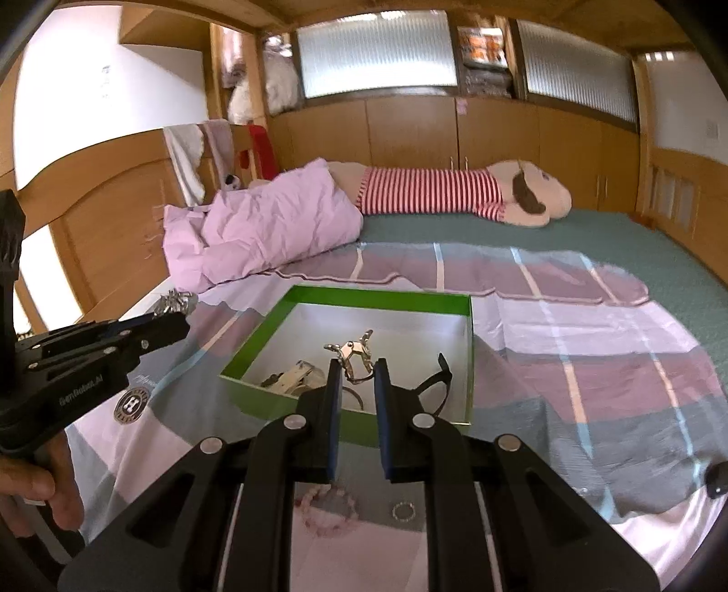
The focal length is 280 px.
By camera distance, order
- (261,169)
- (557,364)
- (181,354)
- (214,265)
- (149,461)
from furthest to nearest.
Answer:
(261,169)
(214,265)
(181,354)
(557,364)
(149,461)

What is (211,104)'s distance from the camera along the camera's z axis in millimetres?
1937

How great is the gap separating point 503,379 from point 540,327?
0.155 meters

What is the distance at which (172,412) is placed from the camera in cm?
31.1

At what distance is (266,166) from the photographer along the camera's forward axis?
1.090 m

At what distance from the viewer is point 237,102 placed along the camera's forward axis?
101.1 centimetres

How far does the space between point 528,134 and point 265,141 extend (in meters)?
1.149

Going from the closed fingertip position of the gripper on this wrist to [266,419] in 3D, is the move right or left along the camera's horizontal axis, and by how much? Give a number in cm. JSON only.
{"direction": "left", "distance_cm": 11.6}

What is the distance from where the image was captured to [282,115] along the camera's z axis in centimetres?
105.9

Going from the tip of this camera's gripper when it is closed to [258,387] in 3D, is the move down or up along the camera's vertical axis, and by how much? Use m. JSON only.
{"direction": "down", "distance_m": 0.057}

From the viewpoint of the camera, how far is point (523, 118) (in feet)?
2.821

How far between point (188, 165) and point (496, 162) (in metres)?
1.167

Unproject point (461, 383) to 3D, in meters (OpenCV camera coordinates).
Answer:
(0.116, 0.100, 0.296)

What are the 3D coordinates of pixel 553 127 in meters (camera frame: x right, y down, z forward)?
(0.846, -0.738, 0.838)

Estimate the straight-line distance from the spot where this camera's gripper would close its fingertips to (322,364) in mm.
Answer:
263

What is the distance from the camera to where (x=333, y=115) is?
1033 mm

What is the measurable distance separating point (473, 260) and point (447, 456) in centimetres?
60.0

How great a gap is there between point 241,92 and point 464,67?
3.406 feet

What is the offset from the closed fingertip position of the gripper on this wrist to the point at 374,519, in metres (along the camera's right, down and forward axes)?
(0.012, 0.168, 0.067)

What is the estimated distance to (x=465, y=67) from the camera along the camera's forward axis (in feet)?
3.119

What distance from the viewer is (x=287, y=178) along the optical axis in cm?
75.8

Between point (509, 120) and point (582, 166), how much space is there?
41.8cm

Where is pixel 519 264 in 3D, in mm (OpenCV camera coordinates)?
(364, -74, 564)

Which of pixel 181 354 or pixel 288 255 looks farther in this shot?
pixel 288 255

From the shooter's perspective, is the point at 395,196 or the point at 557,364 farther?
the point at 395,196

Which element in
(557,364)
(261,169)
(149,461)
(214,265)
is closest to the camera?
(149,461)

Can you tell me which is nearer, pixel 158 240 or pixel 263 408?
pixel 263 408
